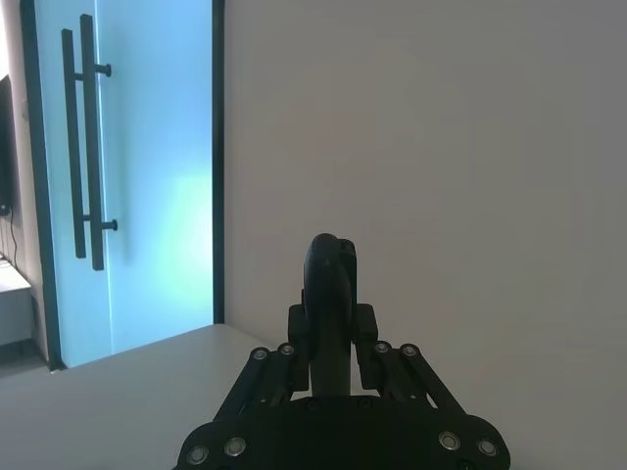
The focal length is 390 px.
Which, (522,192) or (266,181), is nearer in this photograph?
(522,192)

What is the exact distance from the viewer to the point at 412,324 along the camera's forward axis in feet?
1.754

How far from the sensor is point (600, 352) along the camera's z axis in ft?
1.263

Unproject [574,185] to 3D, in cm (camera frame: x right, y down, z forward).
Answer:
(26.1, -5.0, 38.4)

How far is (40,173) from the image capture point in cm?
155.5

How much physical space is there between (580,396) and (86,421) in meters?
0.579

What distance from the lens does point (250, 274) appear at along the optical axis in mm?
776

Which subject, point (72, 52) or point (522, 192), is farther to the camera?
point (72, 52)

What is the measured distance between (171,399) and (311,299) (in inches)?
18.74

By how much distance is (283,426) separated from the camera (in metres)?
0.107

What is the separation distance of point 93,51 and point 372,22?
1.096 m

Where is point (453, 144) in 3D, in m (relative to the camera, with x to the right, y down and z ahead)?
(0.167, -0.110, 0.465)

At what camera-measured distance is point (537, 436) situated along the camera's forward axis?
435mm

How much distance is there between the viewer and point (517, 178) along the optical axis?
1.376 feet

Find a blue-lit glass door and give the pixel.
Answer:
(148,196)

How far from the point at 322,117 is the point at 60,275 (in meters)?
1.600

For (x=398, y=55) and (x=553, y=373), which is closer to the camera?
(x=553, y=373)

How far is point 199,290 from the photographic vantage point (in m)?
0.942
